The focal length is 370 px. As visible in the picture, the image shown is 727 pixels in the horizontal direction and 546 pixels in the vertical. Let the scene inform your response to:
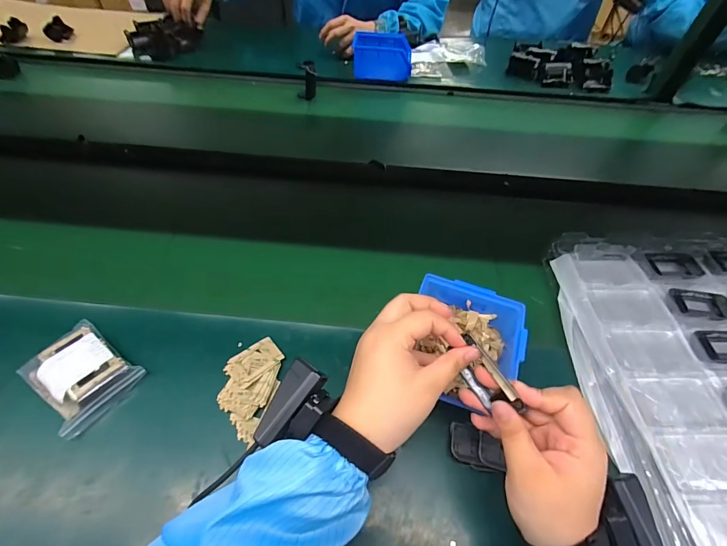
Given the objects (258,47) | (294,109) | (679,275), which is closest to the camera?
(679,275)

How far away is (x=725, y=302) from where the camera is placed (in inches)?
18.20

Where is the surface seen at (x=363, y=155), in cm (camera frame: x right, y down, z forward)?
(-0.1, -28.5, 89.0)

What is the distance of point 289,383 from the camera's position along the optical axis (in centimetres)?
29.6

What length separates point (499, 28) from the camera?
110.7 centimetres

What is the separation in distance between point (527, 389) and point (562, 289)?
0.25m

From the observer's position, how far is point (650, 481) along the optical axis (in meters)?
0.35

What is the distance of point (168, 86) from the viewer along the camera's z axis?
2.826 feet

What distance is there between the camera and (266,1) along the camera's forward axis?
1.05 meters

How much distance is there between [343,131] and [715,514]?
0.84 m

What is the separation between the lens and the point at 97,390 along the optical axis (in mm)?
389

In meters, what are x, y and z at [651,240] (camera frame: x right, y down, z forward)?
(0.392, -0.045, 0.502)

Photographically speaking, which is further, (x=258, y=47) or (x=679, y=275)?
(x=258, y=47)

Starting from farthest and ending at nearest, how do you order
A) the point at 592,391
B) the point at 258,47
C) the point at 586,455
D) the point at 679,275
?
the point at 258,47 > the point at 679,275 > the point at 592,391 > the point at 586,455

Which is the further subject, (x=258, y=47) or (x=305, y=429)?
(x=258, y=47)

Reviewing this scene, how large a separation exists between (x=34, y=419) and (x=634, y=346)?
669 mm

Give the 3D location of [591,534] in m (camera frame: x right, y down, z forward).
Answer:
(0.163, 0.187, 0.263)

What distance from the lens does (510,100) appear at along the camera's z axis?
870 millimetres

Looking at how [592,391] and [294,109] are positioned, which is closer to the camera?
[592,391]

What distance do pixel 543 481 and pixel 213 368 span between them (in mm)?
340

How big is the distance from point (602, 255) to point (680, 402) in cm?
20.1

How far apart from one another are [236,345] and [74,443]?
181 mm

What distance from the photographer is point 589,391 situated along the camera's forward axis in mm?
421
